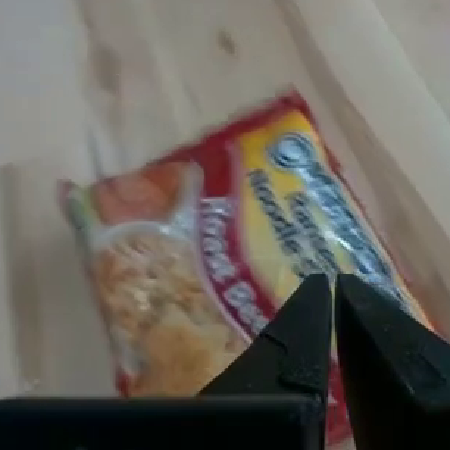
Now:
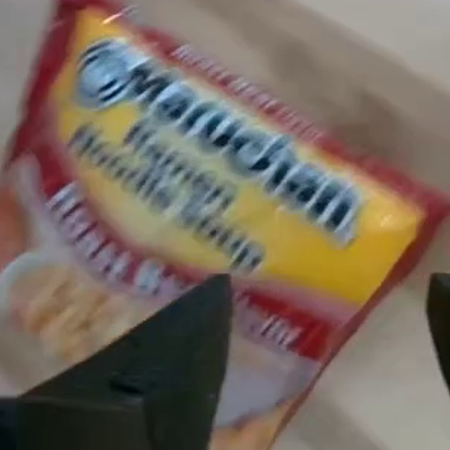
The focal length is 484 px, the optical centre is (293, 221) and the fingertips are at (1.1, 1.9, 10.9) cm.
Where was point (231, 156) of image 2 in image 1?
[351, 252]
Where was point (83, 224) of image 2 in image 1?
[216, 228]
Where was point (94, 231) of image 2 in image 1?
[222, 238]
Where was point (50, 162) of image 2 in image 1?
[224, 177]
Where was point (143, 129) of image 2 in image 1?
[302, 197]
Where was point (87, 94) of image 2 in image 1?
[272, 155]
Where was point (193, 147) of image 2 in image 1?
[330, 230]
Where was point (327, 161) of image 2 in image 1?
[409, 295]
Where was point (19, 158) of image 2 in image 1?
[185, 162]
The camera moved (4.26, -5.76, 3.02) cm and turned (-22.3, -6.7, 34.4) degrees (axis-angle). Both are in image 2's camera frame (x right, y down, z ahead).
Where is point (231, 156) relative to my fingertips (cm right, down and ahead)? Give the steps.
Match in image 1: (351, 252)
Lens distortion: small
Corrected for the turn = (351, 252) rotated by (22.3, 6.7, -34.4) degrees = (362, 7)
Parallax in y = 7 − 156 = -149 px
Pixels from centre = 7 − 221 = -214 px
Depth = (focal length × move down − pixels from centre × move ahead) / parallax = (484 × (-5.76) − (-214) × 3.02) / (-149) = (-2787.84 − (-646.28)) / (-149) = -2141.56 / (-149) = 14.4 cm
Right of the camera = (x − centre x) × depth / focal length = (231 − 293) × 14.4 / 484 = -1.8 cm
Down from the camera = (y − centre y) × depth / focal length = (156 − 221) × 14.4 / 484 = -1.9 cm
Offset = (right, down, depth) − fingertips = (-1.8, -1.9, 14.4) − (1.1, 1.9, 10.9) = (-2.9, -3.8, 3.5) cm
Would closing now pinch that exact spot? no
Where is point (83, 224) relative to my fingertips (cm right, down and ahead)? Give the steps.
Match in image 1: (216, 228)
Lens distortion: small
Corrected for the turn = (216, 228) rotated by (22.3, 6.7, -34.4) degrees = (229, 72)
Parallax in y = 72 − 224 = -152 px
Pixels from centre = 72 − 221 = -149 px
Depth = (focal length × move down − pixels from centre × move ahead) / parallax = (484 × (-5.76) − (-149) × 3.02) / (-152) = (-2787.84 − (-449.98)) / (-152) = -2337.86 / (-152) = 15.4 cm
Right of the camera = (x − centre x) × depth / focal length = (83 − 293) × 15.4 / 484 = -6.7 cm
Down from the camera = (y − centre y) × depth / focal length = (224 − 221) × 15.4 / 484 = 0.1 cm
Offset = (right, down, depth) − fingertips = (-6.7, 0.1, 15.4) − (1.1, 1.9, 10.9) = (-7.8, -1.8, 4.5) cm
Would closing now pinch that exact spot? no
